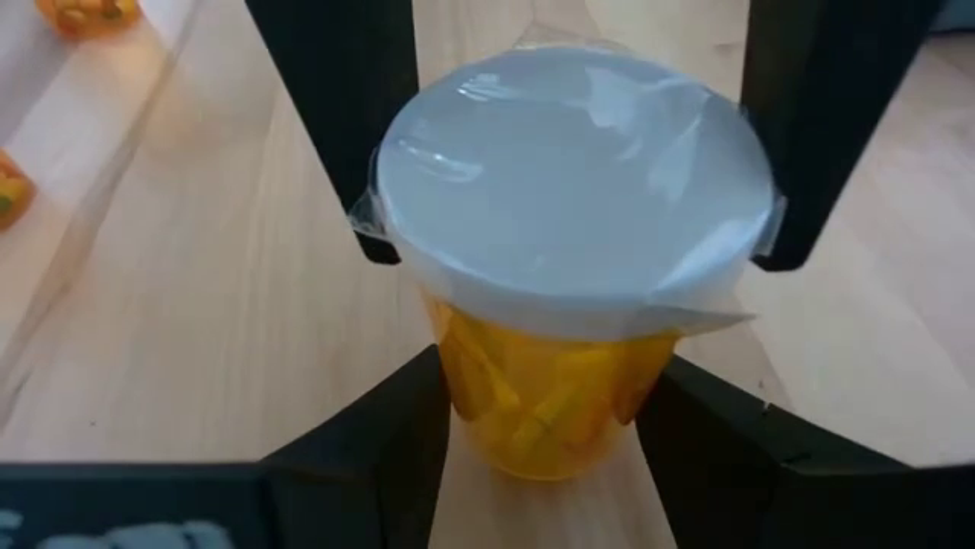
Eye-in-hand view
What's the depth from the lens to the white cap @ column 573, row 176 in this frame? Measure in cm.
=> 5.5 centimetres
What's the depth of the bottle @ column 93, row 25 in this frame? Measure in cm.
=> 22.1 centimetres
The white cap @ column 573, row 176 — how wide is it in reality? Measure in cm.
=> 4.3 centimetres
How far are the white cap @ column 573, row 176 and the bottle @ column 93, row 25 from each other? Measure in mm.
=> 271 millimetres
